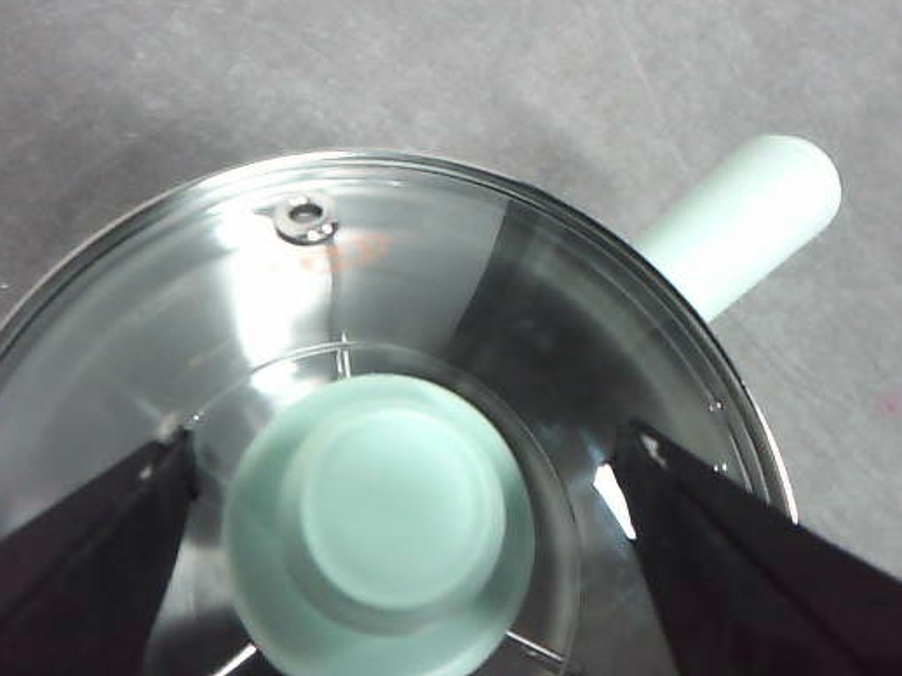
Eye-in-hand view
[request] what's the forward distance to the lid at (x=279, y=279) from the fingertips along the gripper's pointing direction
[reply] around 6.5 cm
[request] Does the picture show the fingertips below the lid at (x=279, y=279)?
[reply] yes
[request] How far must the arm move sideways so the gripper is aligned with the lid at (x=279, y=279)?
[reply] 3.0 cm to the left
